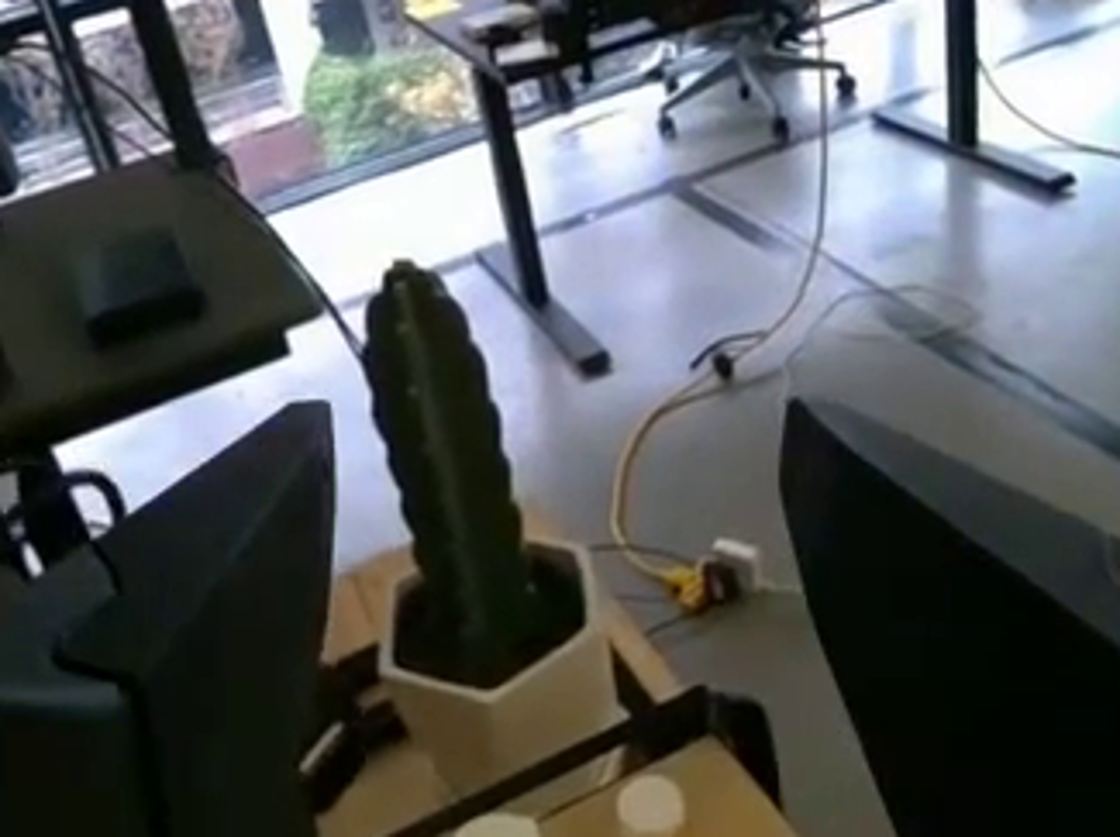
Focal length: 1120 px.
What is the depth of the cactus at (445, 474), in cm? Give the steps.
Actual span ~ 6.3 cm
Edge pixels: (396, 487), (506, 458)
Span in pixels = sqrt((506 - 396)**2 + (487 - 458)**2) = 114 px
Depth = focal length * actual span / span in pixels = 1120 * 6.3 / 114 = 61.9 cm
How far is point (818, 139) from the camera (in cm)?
350.4
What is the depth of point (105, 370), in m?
1.02
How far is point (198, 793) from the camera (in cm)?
6.7
